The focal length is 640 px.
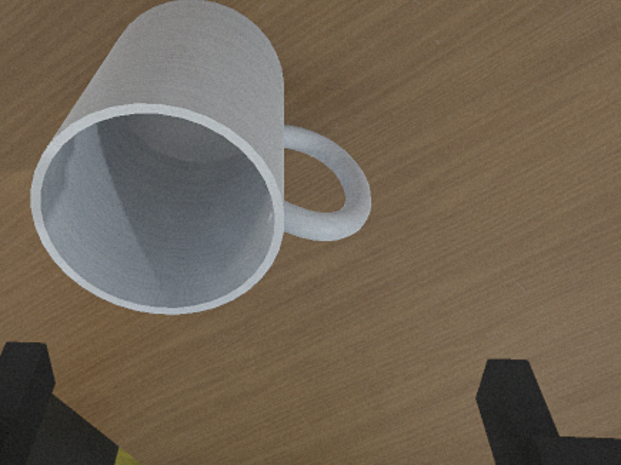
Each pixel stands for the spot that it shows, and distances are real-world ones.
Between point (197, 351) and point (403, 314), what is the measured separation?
0.122 metres

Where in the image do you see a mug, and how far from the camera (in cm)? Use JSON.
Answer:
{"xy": [179, 177], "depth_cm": 29.0}

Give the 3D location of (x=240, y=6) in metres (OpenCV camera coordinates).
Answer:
(-0.029, -0.095, 0.266)

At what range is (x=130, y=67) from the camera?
202mm

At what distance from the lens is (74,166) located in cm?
22.8

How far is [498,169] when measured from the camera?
1.040 feet

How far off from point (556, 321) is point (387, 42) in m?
0.195

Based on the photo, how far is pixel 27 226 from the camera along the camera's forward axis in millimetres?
326

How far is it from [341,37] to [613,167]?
14.8 centimetres

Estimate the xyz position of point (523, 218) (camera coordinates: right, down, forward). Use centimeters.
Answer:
(10.7, -0.7, 33.5)

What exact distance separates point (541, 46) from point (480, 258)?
0.116 meters

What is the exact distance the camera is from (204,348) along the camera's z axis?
38.1 centimetres

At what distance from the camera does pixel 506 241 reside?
1.124 ft

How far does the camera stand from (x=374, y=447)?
43.8 cm

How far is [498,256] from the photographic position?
13.70 inches
